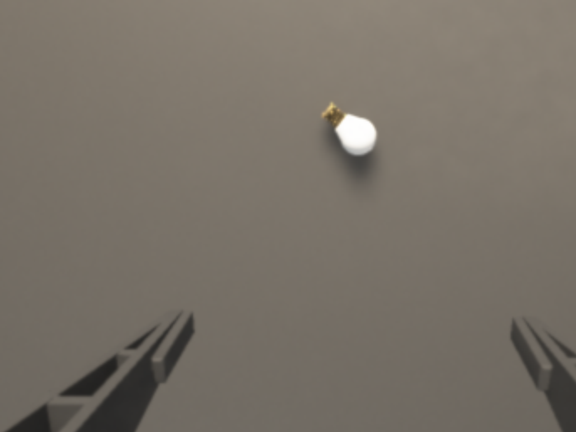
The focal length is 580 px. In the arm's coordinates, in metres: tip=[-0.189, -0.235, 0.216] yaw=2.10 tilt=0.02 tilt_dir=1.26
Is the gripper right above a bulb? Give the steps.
Bulb: at (351, 130)
Spot straight below the gripper: (349, 140)
Error right in the image ≈ 0.001 m
Error up in the image ≈ 0.006 m
Image right, in the arm's axes = (cos(yaw), sin(yaw)) = (cos(2.10), sin(2.10)) = (-0.505, 0.863)
Image up, in the arm's axes = (-sin(yaw), cos(yaw)) = (-0.863, -0.505)
Move = error right × image right + error up × image up = 0.001 × (-0.505, 0.863) + 0.006 × (-0.863, -0.505) = (-0.006, -0.002) m
Target = tip + move = (-0.189, -0.235) + (-0.006, -0.002) = (-0.195, -0.237) m
Length of the move = √((-0.006)² + (-0.002)²) = 0.006 m
Lined up (within 0.02 m)? 0.006 < 0.02, so yes
